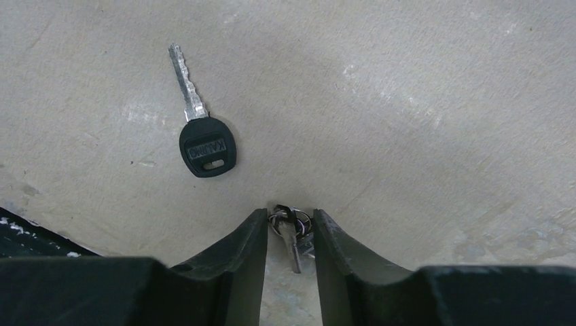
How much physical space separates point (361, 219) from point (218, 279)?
10.8 cm

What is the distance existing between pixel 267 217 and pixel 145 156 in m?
0.070

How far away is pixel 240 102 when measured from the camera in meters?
0.140

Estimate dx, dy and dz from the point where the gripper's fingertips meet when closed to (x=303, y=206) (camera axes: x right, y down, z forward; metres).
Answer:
(0.007, -0.006, 0.004)

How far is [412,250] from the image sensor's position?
15.7 cm

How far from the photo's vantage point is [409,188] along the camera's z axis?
14.8cm

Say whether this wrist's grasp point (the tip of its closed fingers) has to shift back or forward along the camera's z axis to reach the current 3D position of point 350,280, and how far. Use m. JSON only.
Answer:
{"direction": "back", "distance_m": 0.087}

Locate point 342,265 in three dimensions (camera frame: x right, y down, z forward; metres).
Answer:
(0.013, 0.026, 0.077)

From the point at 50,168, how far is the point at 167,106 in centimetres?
7.4

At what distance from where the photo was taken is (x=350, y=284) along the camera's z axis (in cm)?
5.8

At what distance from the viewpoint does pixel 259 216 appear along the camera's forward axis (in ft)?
0.408

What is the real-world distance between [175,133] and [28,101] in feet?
0.244

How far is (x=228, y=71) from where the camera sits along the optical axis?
0.137 meters

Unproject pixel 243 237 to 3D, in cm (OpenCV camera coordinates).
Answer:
(-1.7, 2.4, 9.9)

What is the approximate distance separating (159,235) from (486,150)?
0.173m

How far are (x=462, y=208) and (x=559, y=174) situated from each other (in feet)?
0.157

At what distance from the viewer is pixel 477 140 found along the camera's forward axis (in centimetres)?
14.0

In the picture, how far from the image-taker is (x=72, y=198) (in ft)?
0.516

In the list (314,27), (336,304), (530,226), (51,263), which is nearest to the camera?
(51,263)

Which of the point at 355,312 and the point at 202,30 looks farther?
the point at 202,30

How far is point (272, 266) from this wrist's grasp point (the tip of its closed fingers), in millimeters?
34

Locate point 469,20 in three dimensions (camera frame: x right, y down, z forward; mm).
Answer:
(77, -64, 127)

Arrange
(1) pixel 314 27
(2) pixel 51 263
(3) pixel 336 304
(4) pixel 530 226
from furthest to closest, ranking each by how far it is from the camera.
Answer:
(4) pixel 530 226, (1) pixel 314 27, (3) pixel 336 304, (2) pixel 51 263

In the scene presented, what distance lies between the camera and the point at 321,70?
135mm

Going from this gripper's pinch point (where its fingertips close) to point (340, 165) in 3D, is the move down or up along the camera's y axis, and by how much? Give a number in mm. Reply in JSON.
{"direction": "up", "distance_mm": 27}

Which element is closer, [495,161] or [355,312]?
[355,312]
